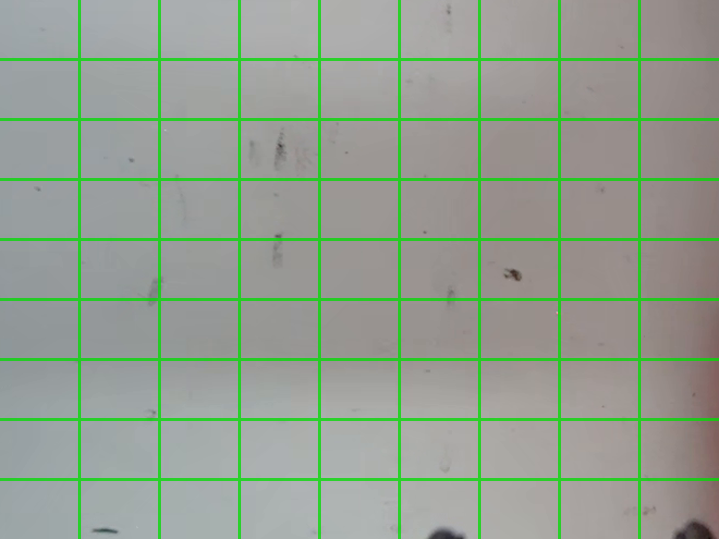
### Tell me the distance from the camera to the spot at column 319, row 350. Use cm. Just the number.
27.0

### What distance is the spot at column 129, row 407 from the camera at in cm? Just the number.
26.9

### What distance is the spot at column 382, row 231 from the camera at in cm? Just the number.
28.1

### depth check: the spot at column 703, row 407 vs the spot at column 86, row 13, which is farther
spot at column 86, row 13

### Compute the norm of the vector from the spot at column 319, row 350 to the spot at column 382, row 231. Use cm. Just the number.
4.5

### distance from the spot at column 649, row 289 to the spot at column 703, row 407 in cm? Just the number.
4.4

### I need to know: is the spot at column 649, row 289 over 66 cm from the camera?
No

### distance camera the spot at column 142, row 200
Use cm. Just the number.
29.2

